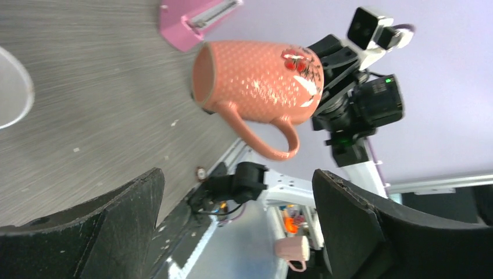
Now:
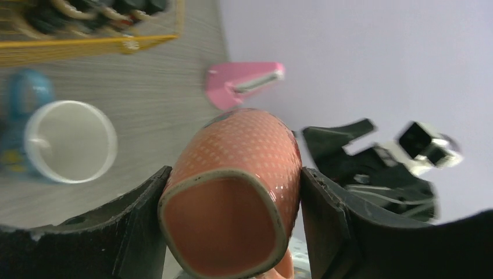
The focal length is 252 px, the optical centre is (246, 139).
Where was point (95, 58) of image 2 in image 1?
out of view
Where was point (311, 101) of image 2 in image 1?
[281, 30]
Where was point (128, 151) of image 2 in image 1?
[76, 101]
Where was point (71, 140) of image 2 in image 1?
out of view
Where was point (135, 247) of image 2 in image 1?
on the gripper
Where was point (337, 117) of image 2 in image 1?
[310, 44]
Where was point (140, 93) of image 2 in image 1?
[76, 35]
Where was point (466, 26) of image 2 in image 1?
out of view
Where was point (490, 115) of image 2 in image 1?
[467, 17]
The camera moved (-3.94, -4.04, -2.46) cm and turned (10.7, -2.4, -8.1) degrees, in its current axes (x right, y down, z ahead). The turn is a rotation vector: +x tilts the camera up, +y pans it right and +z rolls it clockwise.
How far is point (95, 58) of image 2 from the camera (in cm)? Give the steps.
In image 1: out of view, so can't triangulate
Depth ~ 38.9 cm
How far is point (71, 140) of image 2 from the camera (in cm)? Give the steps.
In image 1: out of view, so can't triangulate
Depth ~ 27.8 cm
